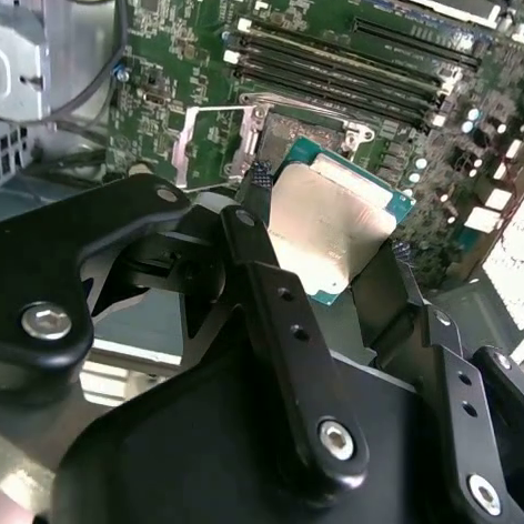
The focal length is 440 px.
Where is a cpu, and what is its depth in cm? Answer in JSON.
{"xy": [329, 230], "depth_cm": 14.7}
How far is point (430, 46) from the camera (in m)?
0.293
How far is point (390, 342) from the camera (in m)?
0.126
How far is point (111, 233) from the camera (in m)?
0.085
